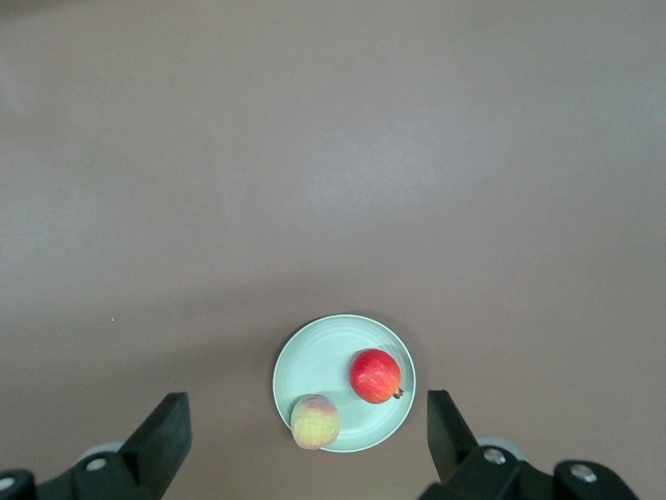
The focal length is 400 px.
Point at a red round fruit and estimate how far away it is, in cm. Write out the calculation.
Location: (375, 375)
Endpoints: (375, 349), (375, 403)
Apparent size = 403 - 349 = 54 px
True size ~ 7.9 cm
Distance = focal length * true size / apparent size = 400 * 7.9 / 54 = 58.5 cm
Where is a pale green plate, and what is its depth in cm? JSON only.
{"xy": [328, 359], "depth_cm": 64.6}
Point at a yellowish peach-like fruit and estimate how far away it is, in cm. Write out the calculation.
Location: (313, 421)
Endpoints: (290, 422), (339, 422)
Apparent size = 339 - 290 = 49 px
True size ~ 7.3 cm
Distance = focal length * true size / apparent size = 400 * 7.3 / 49 = 59.6 cm
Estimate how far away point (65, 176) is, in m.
0.614
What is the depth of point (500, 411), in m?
0.668
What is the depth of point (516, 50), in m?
0.614
